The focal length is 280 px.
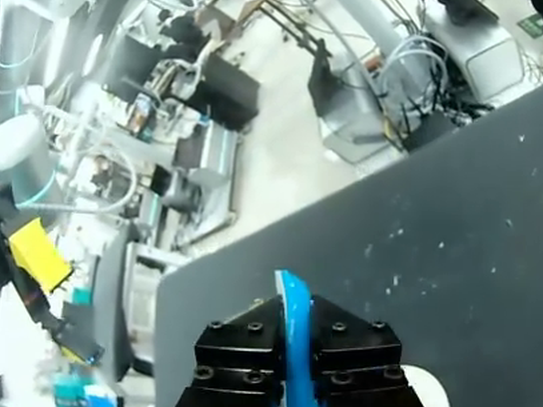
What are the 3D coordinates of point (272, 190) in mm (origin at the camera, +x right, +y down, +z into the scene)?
(8, -78, 1651)

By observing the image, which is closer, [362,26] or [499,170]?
[499,170]

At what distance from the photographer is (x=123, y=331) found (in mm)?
951

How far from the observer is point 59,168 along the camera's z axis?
1314 millimetres

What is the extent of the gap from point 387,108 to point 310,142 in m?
0.682

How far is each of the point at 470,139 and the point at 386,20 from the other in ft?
2.569

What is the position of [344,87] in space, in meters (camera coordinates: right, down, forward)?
(0.267, -0.432, 0.960)

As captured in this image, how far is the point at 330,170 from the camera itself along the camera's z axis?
1.329 metres

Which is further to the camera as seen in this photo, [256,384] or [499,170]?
[499,170]

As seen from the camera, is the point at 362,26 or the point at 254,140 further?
the point at 254,140

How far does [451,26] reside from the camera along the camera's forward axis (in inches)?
26.00

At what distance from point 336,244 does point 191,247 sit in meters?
2.152

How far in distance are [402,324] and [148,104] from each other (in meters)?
2.318

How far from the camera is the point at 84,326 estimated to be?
1.556m

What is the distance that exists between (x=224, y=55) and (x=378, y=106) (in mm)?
3405

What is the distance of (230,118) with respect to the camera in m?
2.130

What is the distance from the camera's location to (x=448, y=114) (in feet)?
2.625

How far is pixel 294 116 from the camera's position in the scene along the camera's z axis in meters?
1.747

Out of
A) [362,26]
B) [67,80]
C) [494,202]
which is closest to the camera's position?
[494,202]

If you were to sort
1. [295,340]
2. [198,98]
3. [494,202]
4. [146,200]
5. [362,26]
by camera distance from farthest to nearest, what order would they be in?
[146,200]
[198,98]
[362,26]
[494,202]
[295,340]

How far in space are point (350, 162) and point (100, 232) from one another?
151.32 inches

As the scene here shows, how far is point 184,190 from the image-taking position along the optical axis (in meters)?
2.259

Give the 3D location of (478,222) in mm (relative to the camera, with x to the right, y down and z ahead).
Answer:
(143, 14, 158)
